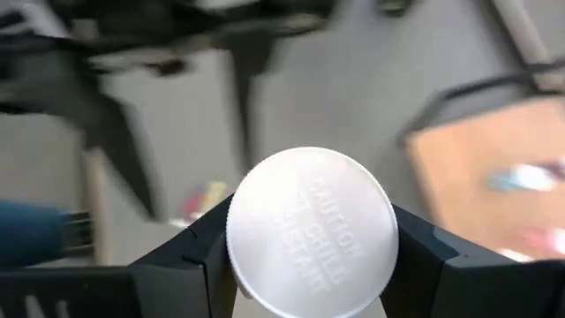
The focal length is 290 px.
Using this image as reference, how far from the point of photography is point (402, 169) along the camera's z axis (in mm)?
436

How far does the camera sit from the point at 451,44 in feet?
1.523

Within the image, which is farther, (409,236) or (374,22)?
(374,22)

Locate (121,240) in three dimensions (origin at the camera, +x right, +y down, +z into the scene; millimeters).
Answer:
(-272, 140, 485)

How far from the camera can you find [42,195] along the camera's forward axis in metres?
0.534

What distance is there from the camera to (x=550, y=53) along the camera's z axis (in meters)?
0.429

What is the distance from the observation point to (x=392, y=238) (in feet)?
0.237

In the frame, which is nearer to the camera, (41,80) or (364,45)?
(41,80)

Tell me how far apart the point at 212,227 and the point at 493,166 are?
1.377 feet

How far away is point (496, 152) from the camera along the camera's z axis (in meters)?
0.376

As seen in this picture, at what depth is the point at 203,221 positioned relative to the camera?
0.258 ft

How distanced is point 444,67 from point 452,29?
70mm

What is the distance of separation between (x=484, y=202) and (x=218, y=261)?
407 mm

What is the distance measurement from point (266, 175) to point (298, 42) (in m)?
0.483

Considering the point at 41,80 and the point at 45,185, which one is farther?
the point at 45,185

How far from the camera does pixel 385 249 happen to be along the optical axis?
7.1cm

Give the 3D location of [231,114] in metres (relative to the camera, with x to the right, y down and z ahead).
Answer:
(-0.086, -0.077, 0.501)

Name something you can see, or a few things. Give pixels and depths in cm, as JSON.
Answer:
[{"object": "shelf", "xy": [455, 159], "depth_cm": 38.4}]
